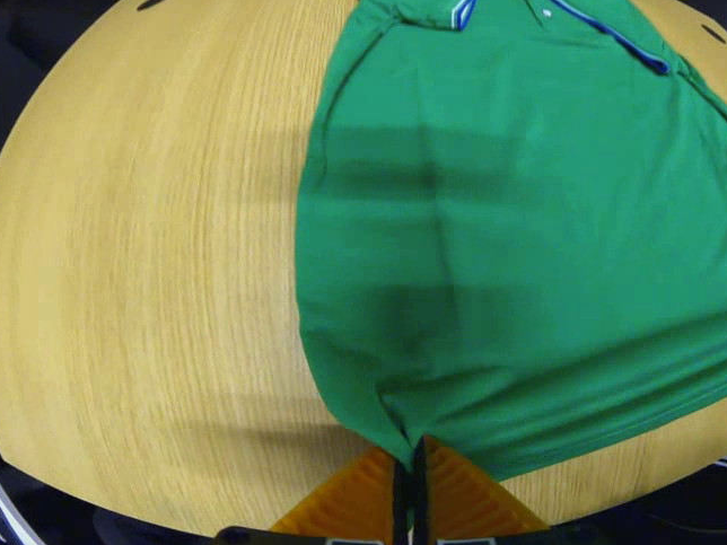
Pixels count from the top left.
Q1. does the wooden bench located at (147, 248) sit closer to the lens than the green shirt located at (531, 226) does
Return a boolean.
A1. false

Q2. Tell me the distance from the viewpoint to the surface at (366, 225).
A2. 7.2 inches

Q3. Is the surface at (641, 278) less than 9 inches out from the lens? Return a boolean.
A3. true

Q4. Find the distance between the surface at (177, 302) and the camera.
A4. 7.7 inches

Q5. Which is farther from the spot the photo was taken from, the surface at (281, 221) or the surface at (368, 472)?
A5. the surface at (281, 221)

Q6. camera-to-surface at (464, 181) minus camera-to-surface at (437, 480)?
A6. 3.0 inches

